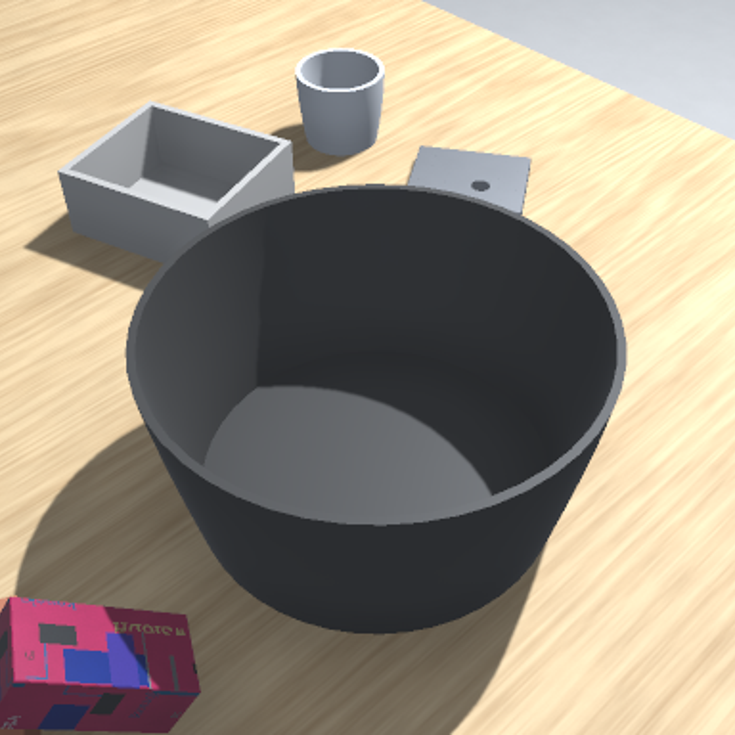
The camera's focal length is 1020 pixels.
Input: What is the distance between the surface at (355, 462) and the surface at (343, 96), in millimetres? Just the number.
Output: 317
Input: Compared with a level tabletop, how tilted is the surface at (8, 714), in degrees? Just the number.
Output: 90
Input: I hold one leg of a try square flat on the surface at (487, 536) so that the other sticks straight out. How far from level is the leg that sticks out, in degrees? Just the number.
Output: 9
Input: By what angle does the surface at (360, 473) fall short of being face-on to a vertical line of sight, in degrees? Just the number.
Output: 0
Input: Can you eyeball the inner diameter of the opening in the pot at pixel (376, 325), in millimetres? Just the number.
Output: 230
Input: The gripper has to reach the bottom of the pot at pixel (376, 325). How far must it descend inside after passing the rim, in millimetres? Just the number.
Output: 109
